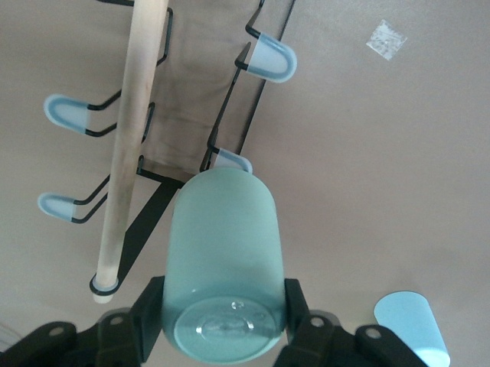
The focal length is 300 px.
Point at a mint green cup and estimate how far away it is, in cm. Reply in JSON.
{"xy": [223, 311], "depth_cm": 12.1}
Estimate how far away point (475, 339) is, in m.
0.447
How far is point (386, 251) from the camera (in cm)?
38.6
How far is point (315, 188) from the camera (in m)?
0.352
